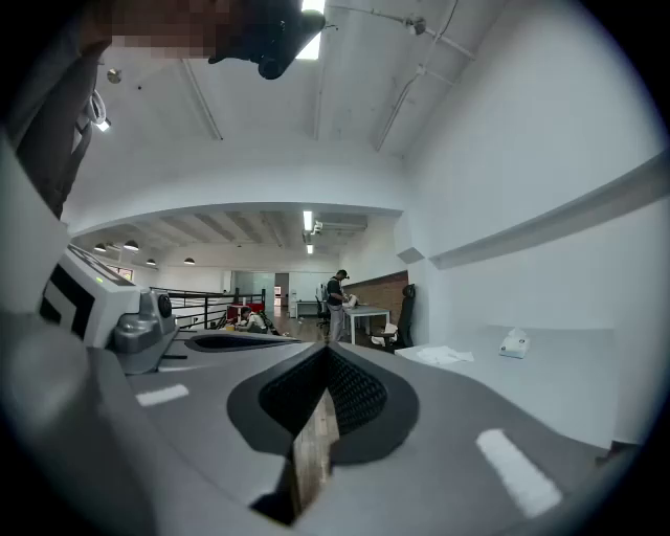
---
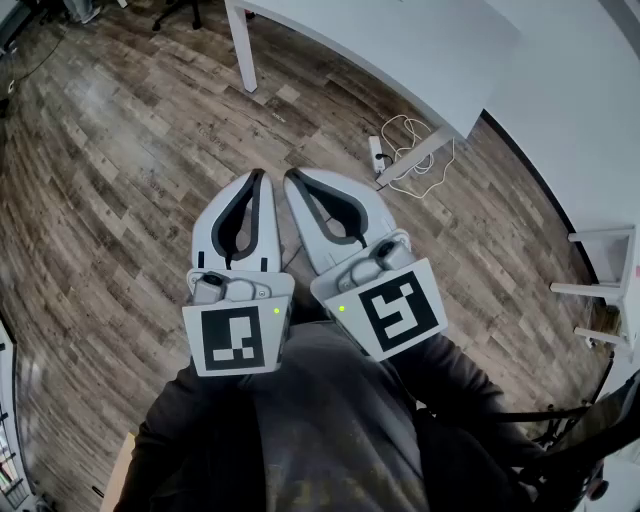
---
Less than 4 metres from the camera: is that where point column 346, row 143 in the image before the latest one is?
yes
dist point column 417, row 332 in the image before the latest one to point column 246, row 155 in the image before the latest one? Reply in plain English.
Going straight from point column 417, row 332 in the image before the latest one to point column 246, row 155 in the image before the latest one covers 3.31 metres.
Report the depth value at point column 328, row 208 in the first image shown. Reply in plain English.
Point column 328, row 208 in the first image shown sits 1.91 metres from the camera.
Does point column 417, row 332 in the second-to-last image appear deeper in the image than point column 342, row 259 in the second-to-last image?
no
